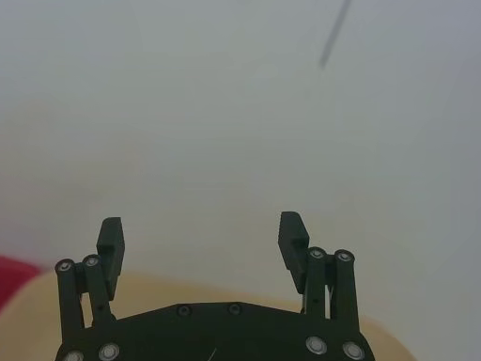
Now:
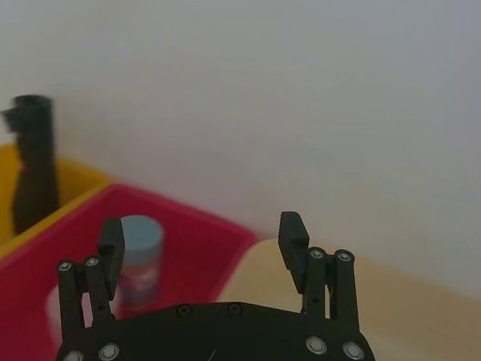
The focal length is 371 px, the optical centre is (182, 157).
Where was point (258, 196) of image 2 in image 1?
[39, 232]
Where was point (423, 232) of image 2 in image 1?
[175, 244]
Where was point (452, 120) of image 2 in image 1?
[170, 150]
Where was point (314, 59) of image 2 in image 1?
[58, 103]
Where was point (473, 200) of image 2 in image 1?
[201, 213]
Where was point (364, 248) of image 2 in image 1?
[135, 266]
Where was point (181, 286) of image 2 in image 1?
out of view
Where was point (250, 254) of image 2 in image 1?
[26, 291]
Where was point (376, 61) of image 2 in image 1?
[105, 104]
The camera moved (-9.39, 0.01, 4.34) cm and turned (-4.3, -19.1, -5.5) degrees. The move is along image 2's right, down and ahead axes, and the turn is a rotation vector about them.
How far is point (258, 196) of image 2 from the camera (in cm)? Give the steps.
Match in image 1: (39, 232)
Lens distortion: small
Corrected for the turn = (39, 232) rotated by (4.3, 19.1, 5.5) degrees = (165, 192)
Parallax in x = 165 - 258 = -93 px
Pixels from centre = 165 - 182 = -17 px
Depth = (focal length * move right - pixels from centre * move ahead) / parallax = (371 * (-9.39) - (-17) * 4.34) / (-93) = (-3483.69 - (-73.78)) / (-93) = -3409.91 / (-93) = 36.7 cm
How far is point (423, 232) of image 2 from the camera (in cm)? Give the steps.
Match in image 1: (175, 244)
Lens distortion: small
Corrected for the turn = (175, 244) rotated by (4.3, 19.1, 5.5) degrees = (294, 223)
Parallax in x = 294 - 423 = -129 px
Pixels from centre = 294 - 182 = 112 px
Depth = (focal length * move right - pixels from centre * move ahead) / parallax = (371 * (-9.39) - 112 * 4.34) / (-129) = (-3483.69 - 486.08) / (-129) = -3969.77 / (-129) = 30.8 cm
